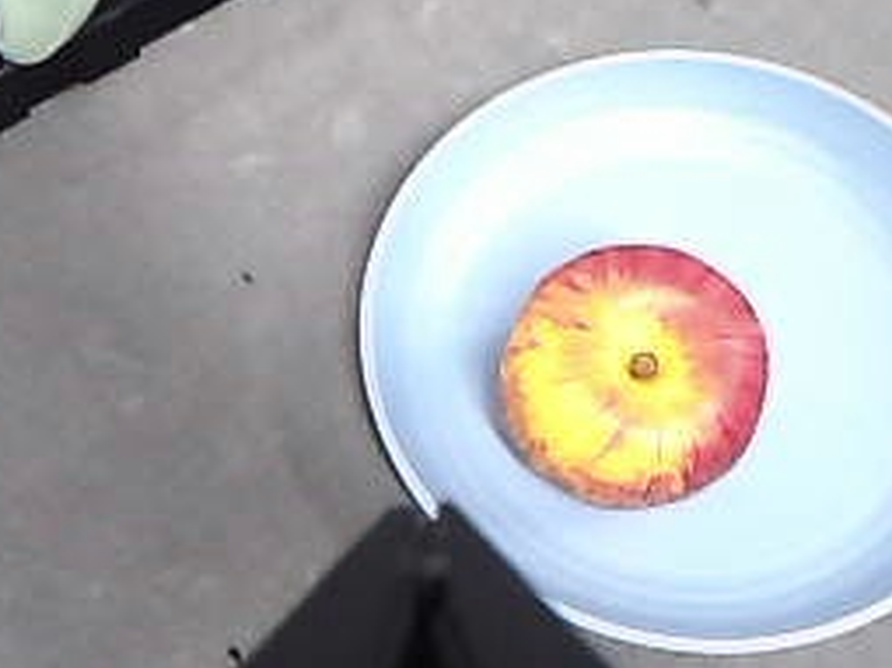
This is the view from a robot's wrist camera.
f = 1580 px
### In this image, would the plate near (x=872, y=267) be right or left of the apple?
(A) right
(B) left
A

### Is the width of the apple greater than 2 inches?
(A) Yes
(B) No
A

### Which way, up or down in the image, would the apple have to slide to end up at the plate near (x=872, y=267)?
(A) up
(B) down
A

